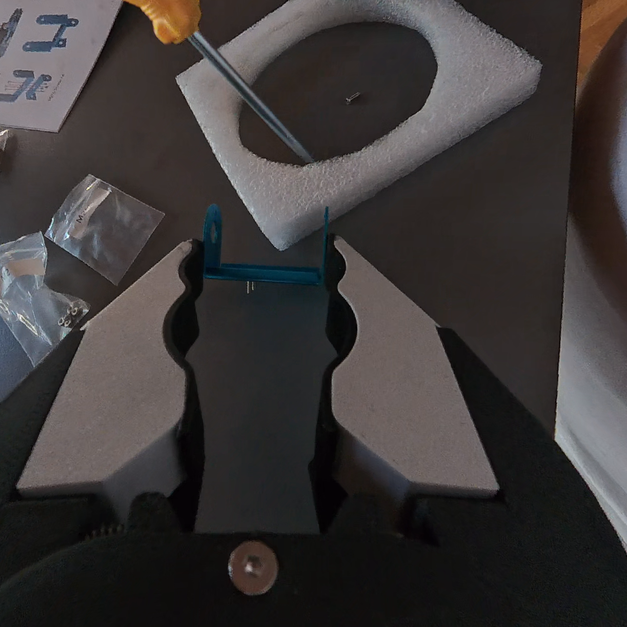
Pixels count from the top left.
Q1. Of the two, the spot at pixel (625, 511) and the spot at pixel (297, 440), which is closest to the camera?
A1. The spot at pixel (297, 440)

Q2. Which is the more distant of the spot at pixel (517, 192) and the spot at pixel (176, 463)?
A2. The spot at pixel (517, 192)

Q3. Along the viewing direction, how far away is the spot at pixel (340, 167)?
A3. 16.2 centimeters

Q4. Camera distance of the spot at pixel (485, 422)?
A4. 7.8 centimeters

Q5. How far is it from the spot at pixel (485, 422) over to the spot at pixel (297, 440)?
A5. 8.2 centimeters

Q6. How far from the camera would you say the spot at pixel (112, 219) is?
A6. 19.6 centimeters

